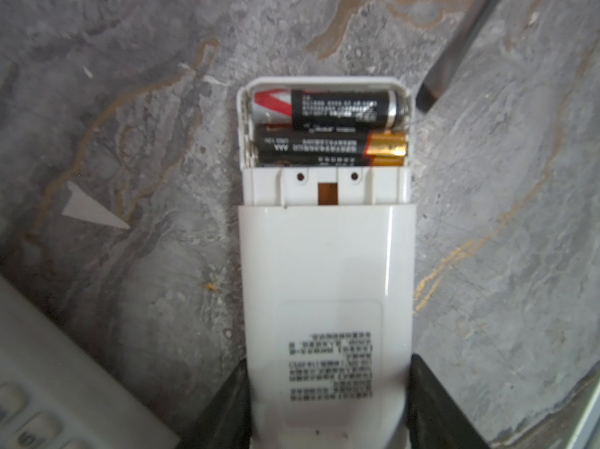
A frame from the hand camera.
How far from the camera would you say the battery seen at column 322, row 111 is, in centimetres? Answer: 7.8
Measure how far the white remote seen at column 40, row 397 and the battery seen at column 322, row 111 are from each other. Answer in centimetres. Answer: 10.2
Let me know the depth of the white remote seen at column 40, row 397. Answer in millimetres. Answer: 67
